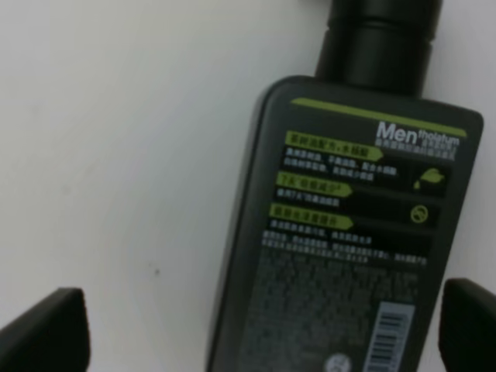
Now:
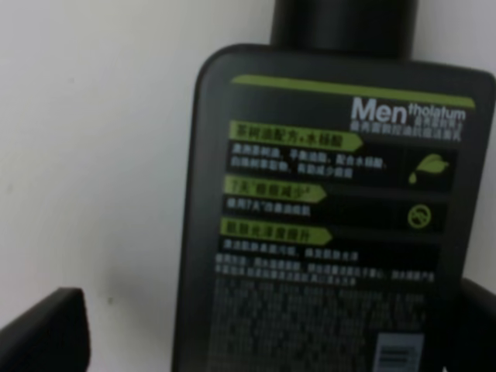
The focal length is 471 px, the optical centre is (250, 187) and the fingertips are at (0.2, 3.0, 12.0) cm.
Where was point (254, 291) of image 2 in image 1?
[290, 262]
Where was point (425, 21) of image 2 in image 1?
[434, 69]
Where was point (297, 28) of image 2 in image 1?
[340, 67]
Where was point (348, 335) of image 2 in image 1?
[357, 301]
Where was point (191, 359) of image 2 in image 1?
[234, 312]
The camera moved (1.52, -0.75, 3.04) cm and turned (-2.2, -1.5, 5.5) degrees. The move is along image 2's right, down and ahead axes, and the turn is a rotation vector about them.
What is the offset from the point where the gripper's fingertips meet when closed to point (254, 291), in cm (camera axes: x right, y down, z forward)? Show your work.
Match in image 1: (290, 262)
Lens distortion: small
Without the rotation = (290, 262) rotated by (2.2, 1.5, -5.5) degrees = (308, 239)
Disparity in x = 308 - 254 = 54 px
Pixels from centre = 308 - 250 = 58 px
Depth = (focal length * move right - pixels from centre * move ahead) / disparity = (471 * 1.52 - 58 * 3.04) / 54 = (715.92 - 176.32) / 54 = 539.6 / 54 = 10.0 cm
Right of the camera = (x - centre x) * depth / focal length = (254 - 250) * 10.0 / 471 = 0.1 cm
Down from the camera = (y - centre y) * depth / focal length = (291 - 187) * 10.0 / 471 = 2.2 cm
From the fingertips = (right, down, depth) - fingertips = (0.1, 2.2, 10.0) - (0.2, 3.0, 12.0) = (-0.1, -0.8, -2.0) cm
Would closing now pinch that exact spot? maybe
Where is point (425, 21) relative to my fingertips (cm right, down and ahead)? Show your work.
Match in image 1: (434, 69)
Lens distortion: small
Without the rotation = (434, 69) rotated by (2.2, 1.5, -5.5) degrees = (437, 30)
Disparity in x = 437 - 425 = 12 px
Pixels from centre = 437 - 250 = 187 px
Depth = (focal length * move right - pixels from centre * move ahead) / disparity = (471 * 1.52 - 187 * 3.04) / 12 = (715.92 - 568.48) / 12 = 147.44 / 12 = 12.3 cm
Right of the camera = (x - centre x) * depth / focal length = (425 - 250) * 12.3 / 471 = 4.6 cm
Down from the camera = (y - centre y) * depth / focal length = (21 - 187) * 12.3 / 471 = -4.3 cm
From the fingertips = (right, down, depth) - fingertips = (4.6, -4.3, 12.3) - (0.2, 3.0, 12.0) = (4.4, -7.3, 0.3) cm
Would closing now pinch that exact spot? no
